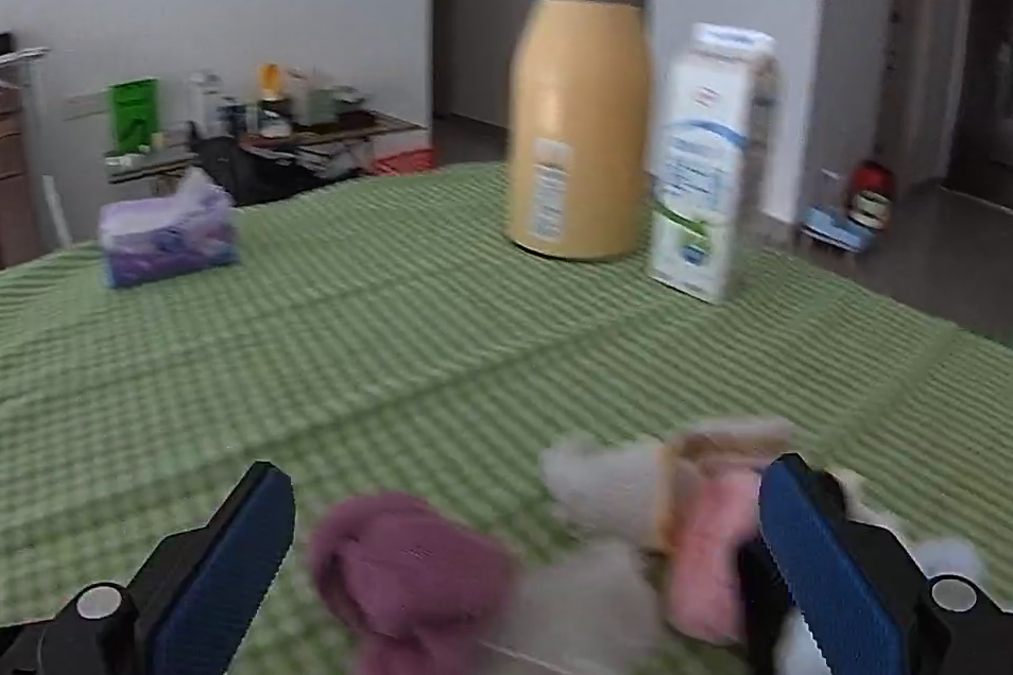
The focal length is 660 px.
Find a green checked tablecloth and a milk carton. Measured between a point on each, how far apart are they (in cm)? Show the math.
Green checked tablecloth: pixel (319, 366), depth ≈ 44.6 cm
Milk carton: pixel (706, 161), depth ≈ 52.6 cm
Offset in the image plane ≈ 33.7 cm
Depth offset = 52.6 - 44.6 = 8.0 cm
Total distance = √(offset in the image plane² + depth offset²) = √(33.7² + 8.0²) = 34.6 cm
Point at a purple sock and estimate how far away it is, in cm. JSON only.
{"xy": [408, 603], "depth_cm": 21.4}
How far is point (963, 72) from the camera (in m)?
3.757
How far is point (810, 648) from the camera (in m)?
0.175
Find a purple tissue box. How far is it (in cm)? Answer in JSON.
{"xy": [167, 228], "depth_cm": 54.8}
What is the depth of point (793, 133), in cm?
269.3
